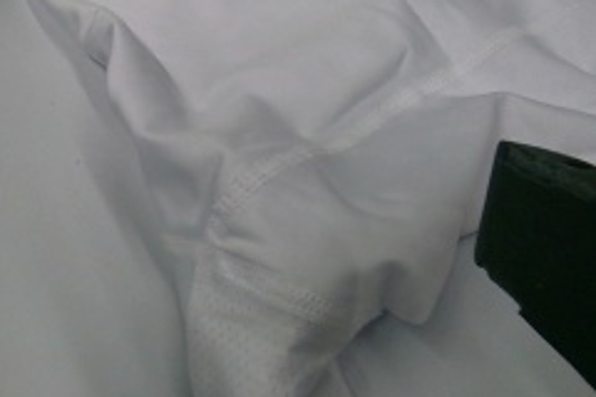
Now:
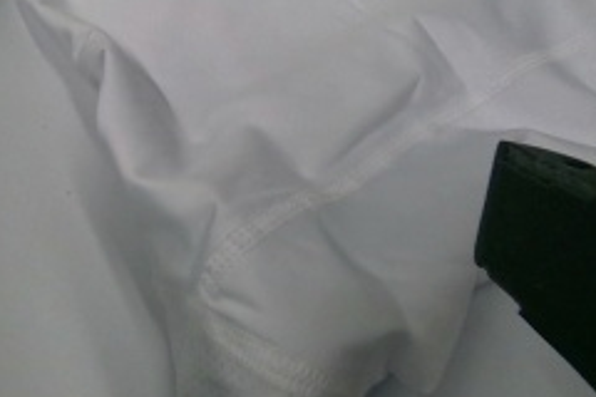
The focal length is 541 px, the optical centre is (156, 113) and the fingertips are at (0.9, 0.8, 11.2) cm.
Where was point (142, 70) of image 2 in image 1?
[146, 49]
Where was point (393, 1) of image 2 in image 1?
out of view
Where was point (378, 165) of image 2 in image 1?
[371, 126]
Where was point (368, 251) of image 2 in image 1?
[364, 195]
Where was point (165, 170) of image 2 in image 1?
[174, 128]
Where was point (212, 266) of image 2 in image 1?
[220, 208]
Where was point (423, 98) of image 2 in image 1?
[411, 68]
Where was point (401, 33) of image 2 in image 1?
[389, 11]
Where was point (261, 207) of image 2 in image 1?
[265, 155]
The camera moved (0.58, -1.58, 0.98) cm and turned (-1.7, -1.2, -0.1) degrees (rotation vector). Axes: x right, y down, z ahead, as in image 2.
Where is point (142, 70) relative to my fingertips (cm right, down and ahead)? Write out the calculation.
Match in image 1: (146, 49)
Lens distortion: small
Without the rotation = (146, 49) rotated by (1.7, 1.2, 0.1) degrees = (157, 33)
Disparity in y = 33 - 70 = -37 px
Pixels from centre = 33 - 113 = -80 px
Depth = (focal length · move down - pixels from centre · move ahead) / disparity = (541 · (-1.58) - (-80) · 0.98) / (-37) = (-854.78 - (-78.4)) / (-37) = -776.38 / (-37) = 21.0 cm
Right of the camera = (x - centre x) · depth / focal length = (142 - 156) · 21.0 / 541 = -0.5 cm
Down from the camera = (y - centre y) · depth / focal length = (70 - 113) · 21.0 / 541 = -1.7 cm
Offset = (right, down, depth) - fingertips = (-0.5, -1.7, 21.0) - (0.9, 0.8, 11.2) = (-1.4, -2.5, 9.8) cm
Between the fingers? no
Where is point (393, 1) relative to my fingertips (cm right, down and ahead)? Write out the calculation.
Match in image 1: out of view, so can't triangulate
Estimated depth ≈ 20.3 cm
Right of the camera = (x - centre x) · depth / focal length = (393 - 156) · 20.3 / 541 = 8.9 cm
Down from the camera = (y - centre y) · depth / focal length = (1 - 113) · 20.3 / 541 = -4.2 cm
Offset = (right, down, depth) - fingertips = (8.9, -4.2, 20.3) - (0.9, 0.8, 11.2) = (8.0, -5.0, 9.1) cm
Between the fingers? no
